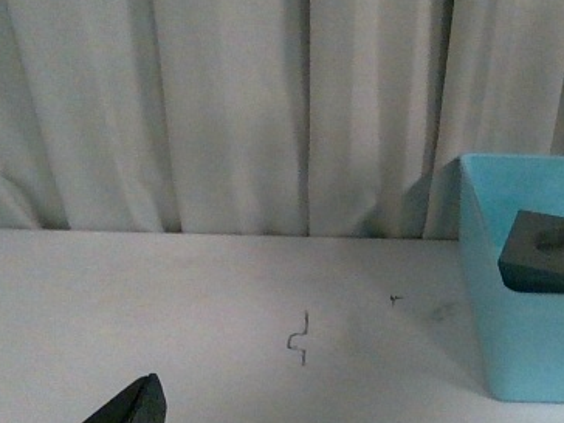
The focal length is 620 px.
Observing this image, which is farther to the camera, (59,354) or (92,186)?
(92,186)

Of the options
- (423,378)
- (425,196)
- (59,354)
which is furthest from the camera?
(425,196)

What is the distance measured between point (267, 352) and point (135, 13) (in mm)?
313

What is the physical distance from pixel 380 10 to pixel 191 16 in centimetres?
16.0

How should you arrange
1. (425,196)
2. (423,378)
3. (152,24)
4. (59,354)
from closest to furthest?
(423,378)
(59,354)
(152,24)
(425,196)

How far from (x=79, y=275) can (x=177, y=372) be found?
0.180m

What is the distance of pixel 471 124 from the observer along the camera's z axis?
22.11 inches

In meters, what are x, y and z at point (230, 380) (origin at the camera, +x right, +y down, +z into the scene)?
(-0.040, 0.130, 0.476)

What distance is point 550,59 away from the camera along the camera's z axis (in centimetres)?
52.9

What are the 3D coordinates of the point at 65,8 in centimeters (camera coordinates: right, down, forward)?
(-18.0, -17.0, 55.1)

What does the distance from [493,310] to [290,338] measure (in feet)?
0.579

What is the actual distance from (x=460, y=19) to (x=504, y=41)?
1.68 inches

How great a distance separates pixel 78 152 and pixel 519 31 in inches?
16.67

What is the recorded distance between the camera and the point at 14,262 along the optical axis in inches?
25.13

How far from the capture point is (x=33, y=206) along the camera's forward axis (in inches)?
27.05

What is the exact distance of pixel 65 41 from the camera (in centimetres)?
56.5

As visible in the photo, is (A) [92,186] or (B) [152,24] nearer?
(B) [152,24]

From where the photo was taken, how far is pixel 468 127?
564 millimetres

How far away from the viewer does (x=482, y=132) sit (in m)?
0.567

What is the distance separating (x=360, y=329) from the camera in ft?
1.704

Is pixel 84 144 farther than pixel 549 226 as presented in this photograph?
Yes

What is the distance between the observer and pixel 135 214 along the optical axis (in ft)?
2.166

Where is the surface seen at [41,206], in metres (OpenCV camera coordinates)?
(-0.253, -0.004, 0.684)
